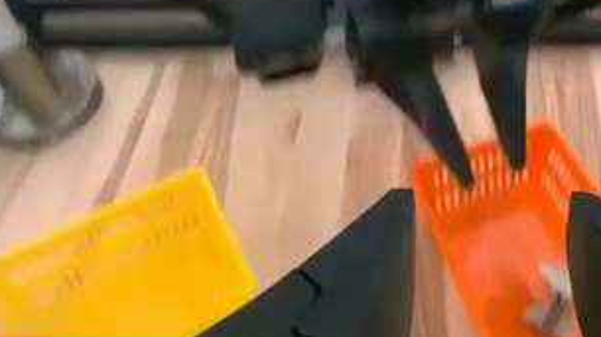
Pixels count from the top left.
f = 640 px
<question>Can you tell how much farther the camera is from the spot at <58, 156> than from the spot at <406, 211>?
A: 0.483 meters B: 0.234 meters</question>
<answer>A</answer>
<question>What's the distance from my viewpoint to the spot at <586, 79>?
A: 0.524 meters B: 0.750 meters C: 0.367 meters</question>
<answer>A</answer>
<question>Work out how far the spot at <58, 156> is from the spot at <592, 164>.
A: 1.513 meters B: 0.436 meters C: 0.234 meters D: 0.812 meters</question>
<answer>B</answer>
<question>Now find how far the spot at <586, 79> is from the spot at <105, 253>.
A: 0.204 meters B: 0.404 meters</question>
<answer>B</answer>
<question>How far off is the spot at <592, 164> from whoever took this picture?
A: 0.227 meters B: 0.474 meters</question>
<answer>B</answer>
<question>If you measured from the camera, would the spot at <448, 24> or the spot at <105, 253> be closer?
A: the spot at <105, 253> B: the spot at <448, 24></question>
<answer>B</answer>
